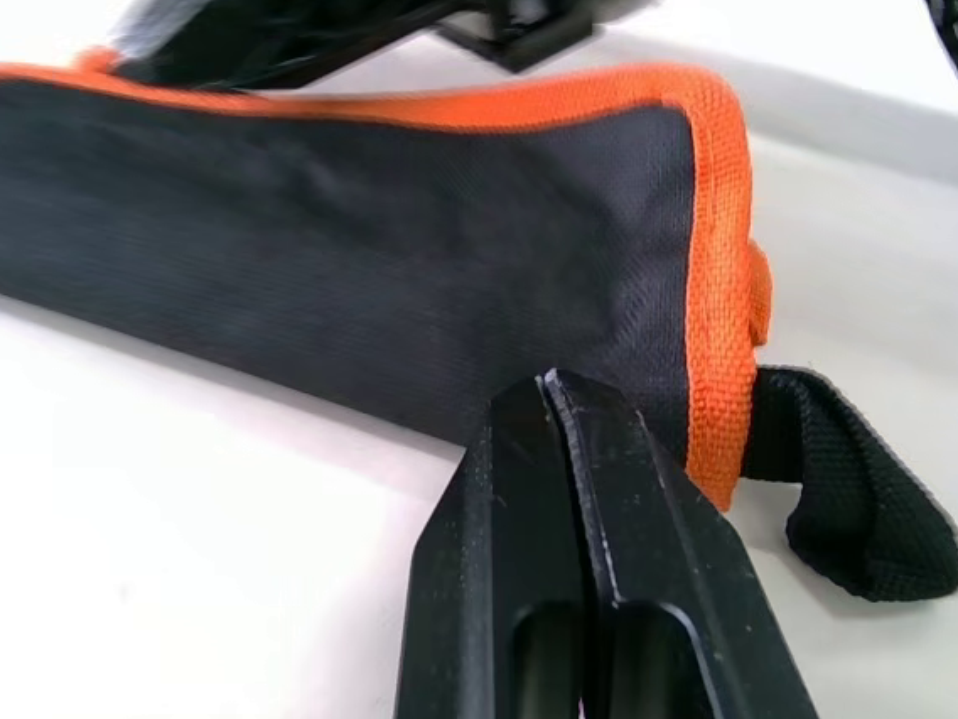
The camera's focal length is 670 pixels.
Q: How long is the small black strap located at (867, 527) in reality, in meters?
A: 0.038 m
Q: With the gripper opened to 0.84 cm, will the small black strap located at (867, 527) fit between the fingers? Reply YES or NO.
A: NO
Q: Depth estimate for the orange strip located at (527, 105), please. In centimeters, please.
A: 13.4 cm
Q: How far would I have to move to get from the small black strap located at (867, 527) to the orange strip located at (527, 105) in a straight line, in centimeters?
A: 9.5 cm
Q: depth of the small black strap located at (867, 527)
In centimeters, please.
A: 9.4 cm
